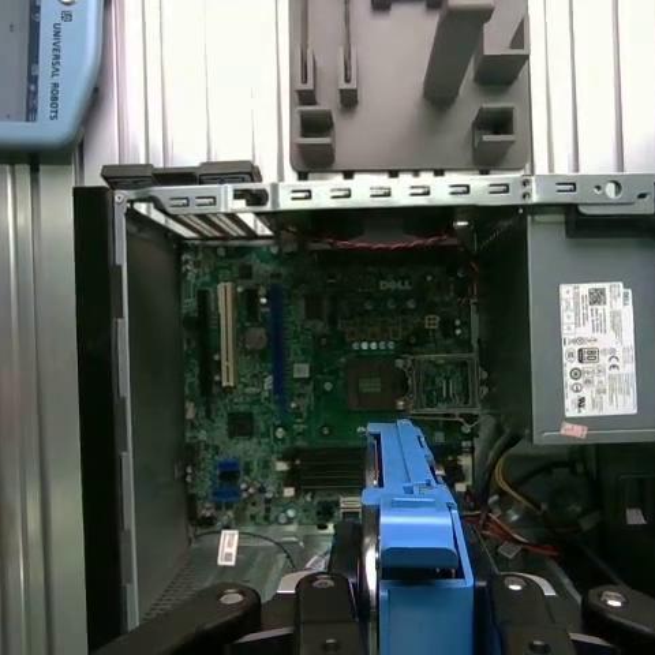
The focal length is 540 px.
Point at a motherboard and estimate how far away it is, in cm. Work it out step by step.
Location: (313, 344)
Opposite edges: (185, 386), (483, 381)
Apparent span = √((483 - 185)² + (386 - 381)²) = 298 px
Real span ≈ 24.7 cm
Depth = focal length × real span / apparent span = 540 × 24.7 / 298 = 44.8 cm
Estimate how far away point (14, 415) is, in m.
0.476
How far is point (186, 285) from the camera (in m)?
0.456
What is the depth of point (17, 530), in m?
0.477
